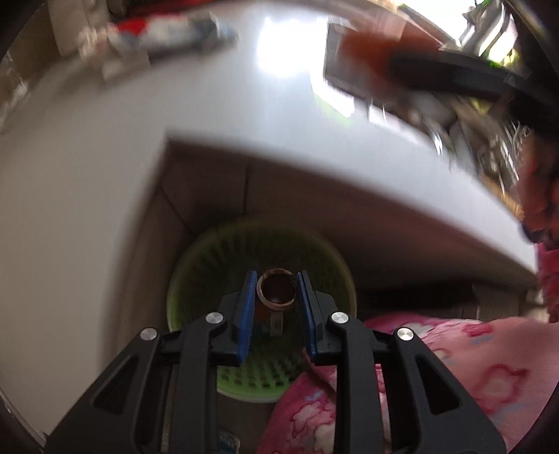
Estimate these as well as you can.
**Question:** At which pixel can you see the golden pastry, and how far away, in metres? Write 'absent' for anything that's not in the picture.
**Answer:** absent

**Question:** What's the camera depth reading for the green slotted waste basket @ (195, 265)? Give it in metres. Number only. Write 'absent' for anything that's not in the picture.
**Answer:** 0.30

